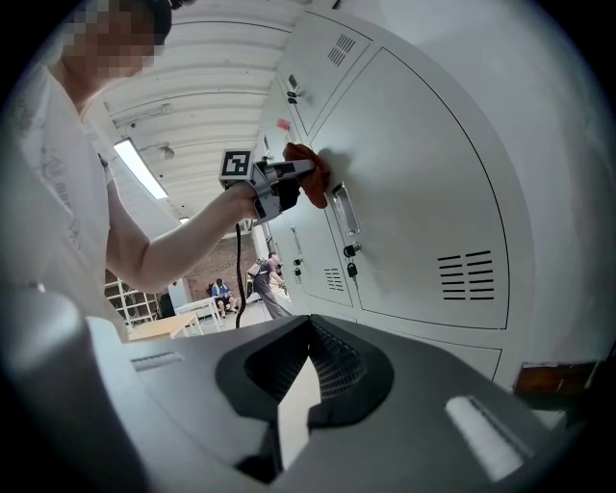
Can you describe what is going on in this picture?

A person in a white top uses a hand-held gripper to press a cloth against a pale metal cabinet, while other people are in the room behind.

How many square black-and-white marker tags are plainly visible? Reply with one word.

One

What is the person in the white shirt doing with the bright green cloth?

The cloth is rust-brown, not green, and it is being held against the cabinet door.

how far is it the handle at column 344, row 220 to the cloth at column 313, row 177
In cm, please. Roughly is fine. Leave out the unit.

11

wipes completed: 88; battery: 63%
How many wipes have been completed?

88 wipes

